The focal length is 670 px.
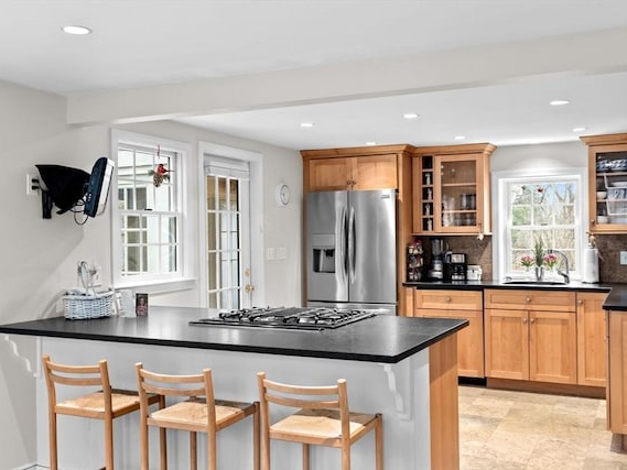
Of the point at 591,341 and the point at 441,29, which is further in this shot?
the point at 591,341

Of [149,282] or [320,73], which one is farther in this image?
[149,282]

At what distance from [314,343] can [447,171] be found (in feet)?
12.9

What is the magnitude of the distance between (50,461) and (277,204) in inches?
128

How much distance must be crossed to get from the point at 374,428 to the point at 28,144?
2438mm

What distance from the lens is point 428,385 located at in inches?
119

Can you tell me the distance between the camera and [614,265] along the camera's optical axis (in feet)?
19.7

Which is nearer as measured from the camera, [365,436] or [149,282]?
[365,436]

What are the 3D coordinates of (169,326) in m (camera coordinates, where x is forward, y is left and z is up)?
(3.55, 0.77, -0.49)

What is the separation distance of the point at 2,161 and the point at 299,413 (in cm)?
209

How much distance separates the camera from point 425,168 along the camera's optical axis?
21.3ft

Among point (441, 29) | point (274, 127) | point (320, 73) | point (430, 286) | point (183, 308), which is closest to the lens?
point (441, 29)

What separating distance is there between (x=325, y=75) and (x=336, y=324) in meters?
1.25

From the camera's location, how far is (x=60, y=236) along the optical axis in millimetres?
3923

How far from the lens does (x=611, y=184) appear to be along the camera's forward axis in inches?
227

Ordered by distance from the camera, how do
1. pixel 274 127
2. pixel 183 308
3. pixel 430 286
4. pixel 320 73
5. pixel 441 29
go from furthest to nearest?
pixel 430 286 > pixel 274 127 > pixel 183 308 > pixel 320 73 > pixel 441 29

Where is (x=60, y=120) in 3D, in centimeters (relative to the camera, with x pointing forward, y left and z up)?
(393, 149, 67)

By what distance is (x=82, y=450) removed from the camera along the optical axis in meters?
3.69

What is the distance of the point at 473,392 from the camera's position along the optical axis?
5747 millimetres

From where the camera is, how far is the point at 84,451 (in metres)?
3.68

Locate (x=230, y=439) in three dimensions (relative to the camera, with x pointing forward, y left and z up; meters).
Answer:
(3.29, 0.41, -1.01)

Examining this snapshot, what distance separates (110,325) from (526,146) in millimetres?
4363

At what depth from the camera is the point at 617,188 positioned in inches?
226
